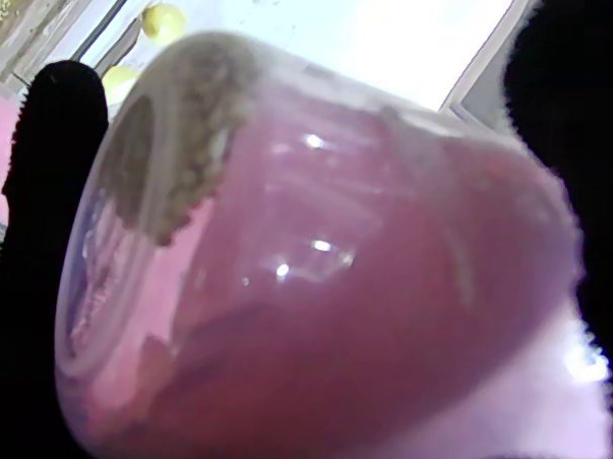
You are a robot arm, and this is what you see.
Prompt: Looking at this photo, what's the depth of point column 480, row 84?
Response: 0.617 m.

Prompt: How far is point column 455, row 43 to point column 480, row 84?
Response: 0.050 m.

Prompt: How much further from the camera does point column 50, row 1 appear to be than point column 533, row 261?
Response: 0.260 m.

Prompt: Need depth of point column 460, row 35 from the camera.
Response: 0.607 m.

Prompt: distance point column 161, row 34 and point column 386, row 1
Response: 0.232 m.

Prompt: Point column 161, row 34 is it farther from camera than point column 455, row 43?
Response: No.

